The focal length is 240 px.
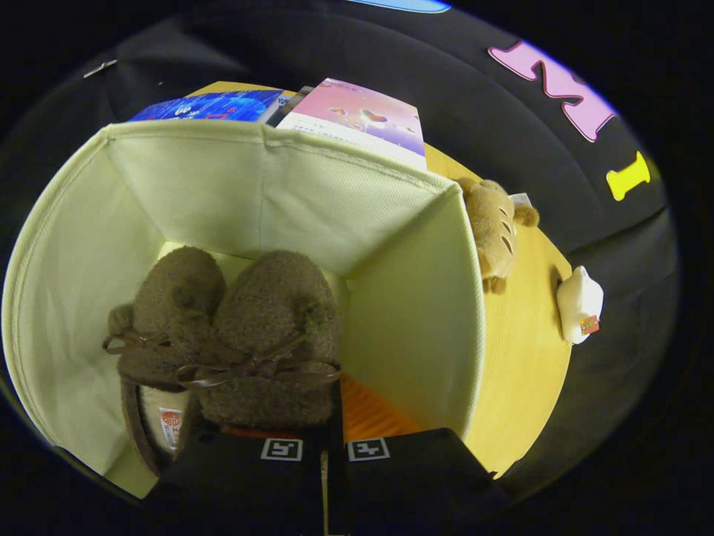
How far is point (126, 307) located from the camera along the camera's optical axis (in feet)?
0.384

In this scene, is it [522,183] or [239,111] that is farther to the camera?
[522,183]

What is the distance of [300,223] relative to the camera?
0.149 metres

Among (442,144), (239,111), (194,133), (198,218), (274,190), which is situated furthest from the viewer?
(442,144)

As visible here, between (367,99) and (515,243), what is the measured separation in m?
0.329

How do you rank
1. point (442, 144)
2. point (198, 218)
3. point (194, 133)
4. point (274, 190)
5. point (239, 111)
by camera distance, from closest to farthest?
1. point (194, 133)
2. point (274, 190)
3. point (198, 218)
4. point (239, 111)
5. point (442, 144)

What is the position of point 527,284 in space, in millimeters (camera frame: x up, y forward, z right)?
(-31, 394, 339)

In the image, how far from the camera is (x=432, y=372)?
10.3cm

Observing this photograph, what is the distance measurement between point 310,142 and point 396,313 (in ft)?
0.385

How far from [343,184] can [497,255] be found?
269mm

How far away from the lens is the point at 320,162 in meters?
0.100

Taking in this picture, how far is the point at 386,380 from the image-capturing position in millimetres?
137

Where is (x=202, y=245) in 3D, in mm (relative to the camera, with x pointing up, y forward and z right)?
(24, 182, -134)

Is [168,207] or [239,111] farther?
[239,111]

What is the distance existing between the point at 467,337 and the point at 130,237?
0.215 meters

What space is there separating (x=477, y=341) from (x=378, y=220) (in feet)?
0.302

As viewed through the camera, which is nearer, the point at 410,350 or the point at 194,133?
the point at 194,133

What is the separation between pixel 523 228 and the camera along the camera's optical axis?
44.8cm

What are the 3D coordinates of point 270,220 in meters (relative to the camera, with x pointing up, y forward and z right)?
(0.036, 0.148, -0.055)

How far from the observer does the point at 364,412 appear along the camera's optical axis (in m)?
0.094

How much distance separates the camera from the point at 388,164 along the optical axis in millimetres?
99

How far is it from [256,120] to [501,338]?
48.1 cm

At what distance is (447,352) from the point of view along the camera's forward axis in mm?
99
